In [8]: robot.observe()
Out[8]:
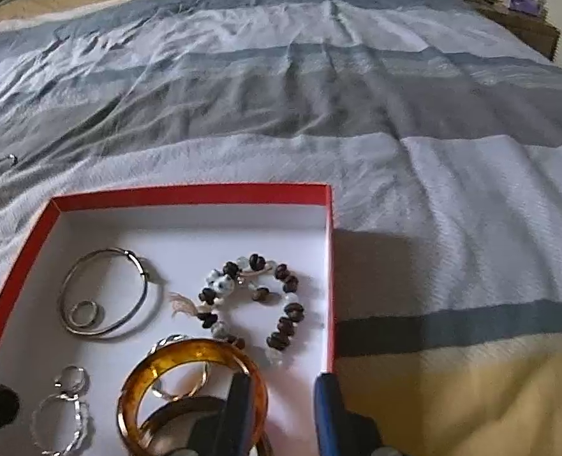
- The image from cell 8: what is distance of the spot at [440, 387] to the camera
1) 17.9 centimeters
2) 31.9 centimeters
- 1
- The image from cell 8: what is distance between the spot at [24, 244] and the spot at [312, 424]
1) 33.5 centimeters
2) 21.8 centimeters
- 2
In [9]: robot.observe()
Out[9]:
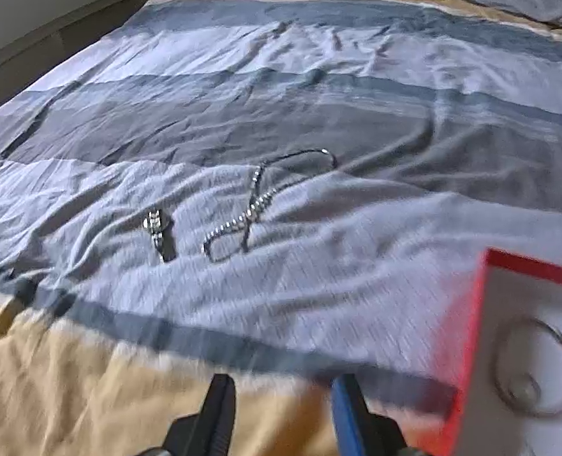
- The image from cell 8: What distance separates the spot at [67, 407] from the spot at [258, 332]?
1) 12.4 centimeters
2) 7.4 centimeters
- 1
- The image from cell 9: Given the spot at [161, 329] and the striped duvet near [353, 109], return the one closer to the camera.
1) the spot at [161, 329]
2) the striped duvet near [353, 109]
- 1
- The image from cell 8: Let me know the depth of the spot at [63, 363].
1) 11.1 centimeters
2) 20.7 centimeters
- 2
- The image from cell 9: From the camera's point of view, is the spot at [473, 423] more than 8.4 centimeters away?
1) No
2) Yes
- 2
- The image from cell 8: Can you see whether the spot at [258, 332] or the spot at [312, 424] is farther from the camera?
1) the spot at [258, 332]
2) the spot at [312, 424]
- 1
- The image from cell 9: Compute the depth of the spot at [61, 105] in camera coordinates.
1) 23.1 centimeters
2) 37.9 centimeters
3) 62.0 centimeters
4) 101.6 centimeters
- 3
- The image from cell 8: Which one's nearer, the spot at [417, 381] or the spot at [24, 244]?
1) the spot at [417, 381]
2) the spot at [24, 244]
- 1
